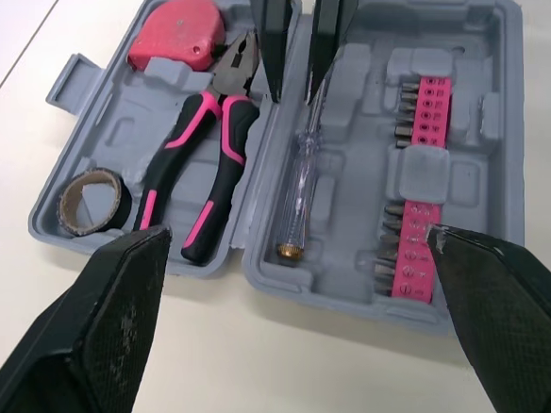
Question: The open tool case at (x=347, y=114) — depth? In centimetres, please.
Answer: 20.7 centimetres

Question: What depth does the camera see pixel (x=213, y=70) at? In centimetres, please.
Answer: 23.6 centimetres

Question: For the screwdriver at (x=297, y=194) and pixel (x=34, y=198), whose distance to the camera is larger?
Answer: pixel (x=34, y=198)

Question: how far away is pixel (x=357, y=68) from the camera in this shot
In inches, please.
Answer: 8.6 inches

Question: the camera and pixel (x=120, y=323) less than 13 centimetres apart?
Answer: yes

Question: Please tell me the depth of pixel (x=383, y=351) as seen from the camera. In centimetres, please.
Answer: 16.6 centimetres

